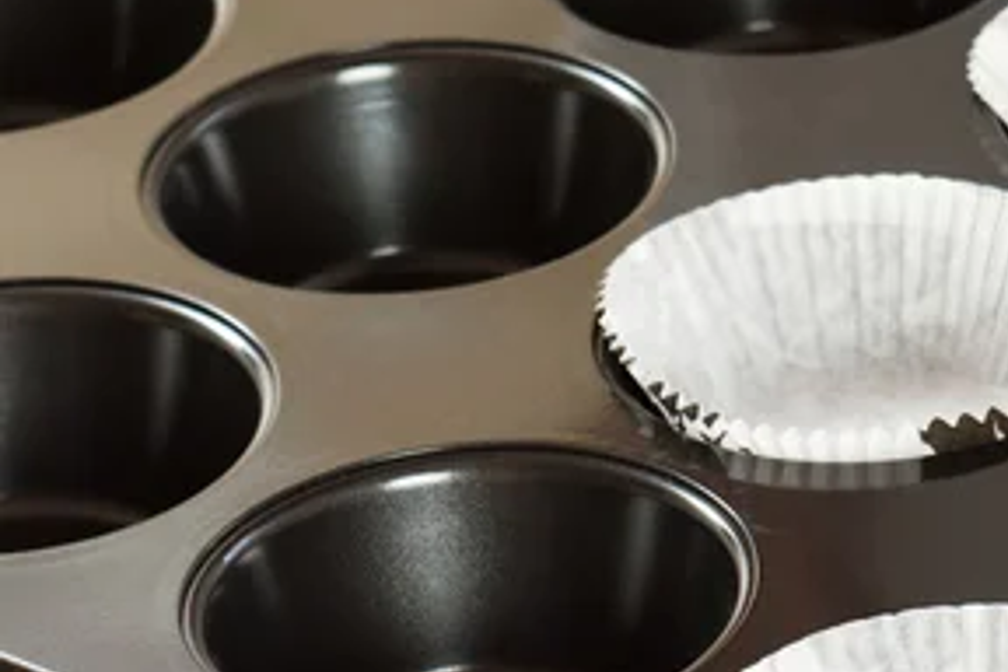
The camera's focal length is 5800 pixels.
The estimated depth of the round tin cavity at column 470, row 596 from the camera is 76cm.
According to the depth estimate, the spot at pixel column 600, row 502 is 75cm from the camera.
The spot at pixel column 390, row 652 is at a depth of 76cm.
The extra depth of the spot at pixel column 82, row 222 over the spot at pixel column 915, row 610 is 11cm.
